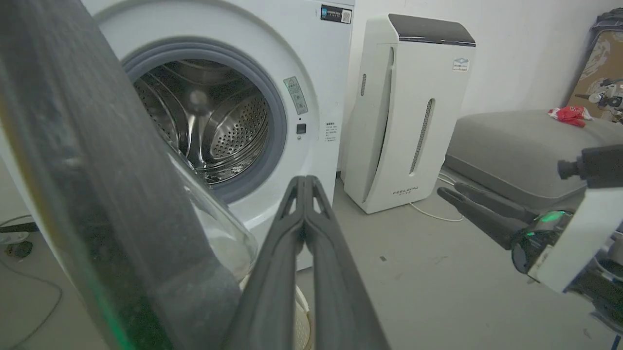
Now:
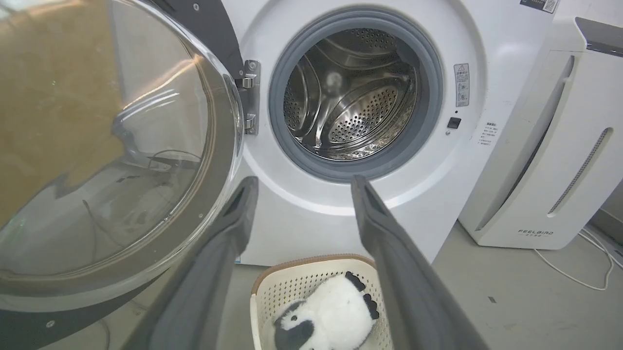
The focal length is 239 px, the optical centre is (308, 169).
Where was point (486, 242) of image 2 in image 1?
[372, 209]
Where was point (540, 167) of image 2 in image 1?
[392, 141]
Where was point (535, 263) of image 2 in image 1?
[412, 214]
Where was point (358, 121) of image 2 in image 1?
[237, 132]
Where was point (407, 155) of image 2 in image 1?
[270, 164]
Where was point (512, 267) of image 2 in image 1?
[395, 223]
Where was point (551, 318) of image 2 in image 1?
[427, 256]
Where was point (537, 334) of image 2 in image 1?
[419, 273]
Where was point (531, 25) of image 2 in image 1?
[335, 37]
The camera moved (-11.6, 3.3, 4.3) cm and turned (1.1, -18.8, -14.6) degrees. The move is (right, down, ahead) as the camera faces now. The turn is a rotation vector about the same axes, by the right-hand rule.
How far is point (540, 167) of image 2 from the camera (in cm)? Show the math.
Same point in image 1: (392, 141)
Lens distortion: too large to triangulate
Depth ≈ 68.5 cm
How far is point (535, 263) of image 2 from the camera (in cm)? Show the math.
Same point in image 1: (412, 214)
Lens distortion: too large to triangulate
Depth ≈ 82.6 cm
